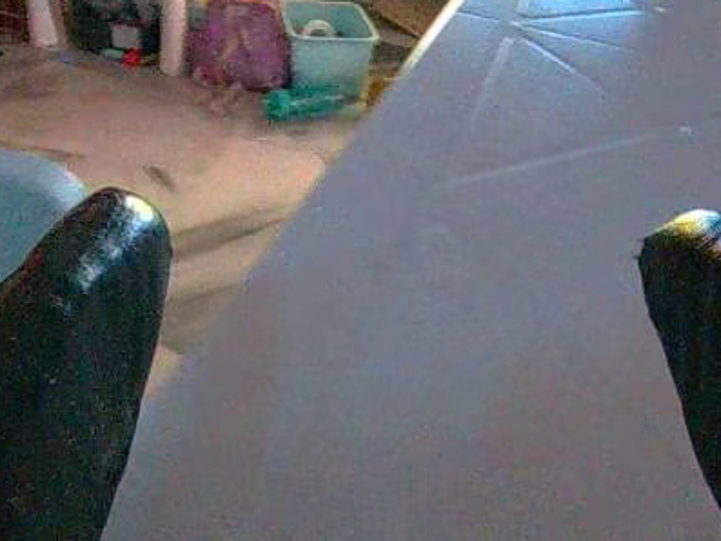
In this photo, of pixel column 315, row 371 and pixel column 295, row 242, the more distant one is pixel column 295, row 242.
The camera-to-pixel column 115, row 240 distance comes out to 3.4 inches.
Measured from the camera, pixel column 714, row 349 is 3.4 inches away.
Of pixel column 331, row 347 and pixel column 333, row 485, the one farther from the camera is pixel column 331, row 347.
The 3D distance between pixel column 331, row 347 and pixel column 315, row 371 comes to 0.3 inches.
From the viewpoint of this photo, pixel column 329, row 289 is 7.2 inches away.
